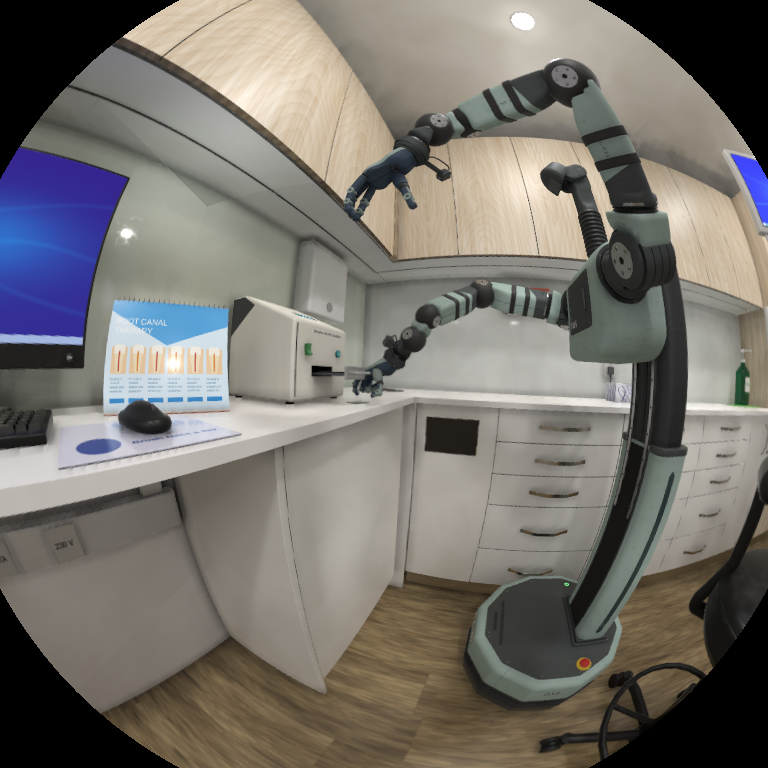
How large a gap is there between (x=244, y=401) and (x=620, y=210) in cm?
84.3

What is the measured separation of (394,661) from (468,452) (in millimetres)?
834

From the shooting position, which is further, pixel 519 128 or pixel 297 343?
pixel 519 128

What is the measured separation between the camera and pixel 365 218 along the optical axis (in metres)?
0.81

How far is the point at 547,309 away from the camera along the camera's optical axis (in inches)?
25.19

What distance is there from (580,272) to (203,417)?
0.79 metres

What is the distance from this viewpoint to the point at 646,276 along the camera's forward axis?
0.22m

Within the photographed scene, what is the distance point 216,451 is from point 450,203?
51.50 inches

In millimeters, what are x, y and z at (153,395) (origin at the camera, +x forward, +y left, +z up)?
(328, 396, -20)

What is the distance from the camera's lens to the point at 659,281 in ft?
0.71

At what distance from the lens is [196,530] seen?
18.73 inches

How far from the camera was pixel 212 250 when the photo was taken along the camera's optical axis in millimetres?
564

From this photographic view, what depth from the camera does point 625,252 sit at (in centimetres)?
23.3

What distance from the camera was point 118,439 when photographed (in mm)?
172

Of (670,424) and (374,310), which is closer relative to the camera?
(670,424)

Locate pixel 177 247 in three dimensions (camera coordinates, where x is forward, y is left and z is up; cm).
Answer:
(45.9, 52.8, 34.9)

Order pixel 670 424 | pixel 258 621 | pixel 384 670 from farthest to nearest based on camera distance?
pixel 384 670 → pixel 258 621 → pixel 670 424

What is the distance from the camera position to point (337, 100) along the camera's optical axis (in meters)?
0.51

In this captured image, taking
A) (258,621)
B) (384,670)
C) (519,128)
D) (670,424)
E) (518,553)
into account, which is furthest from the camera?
(519,128)

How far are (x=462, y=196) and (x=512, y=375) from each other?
3.014 ft

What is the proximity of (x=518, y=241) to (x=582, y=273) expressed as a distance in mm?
654

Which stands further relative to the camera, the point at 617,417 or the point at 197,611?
the point at 617,417

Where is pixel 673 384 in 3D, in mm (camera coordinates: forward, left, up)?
(299, -593, -1)
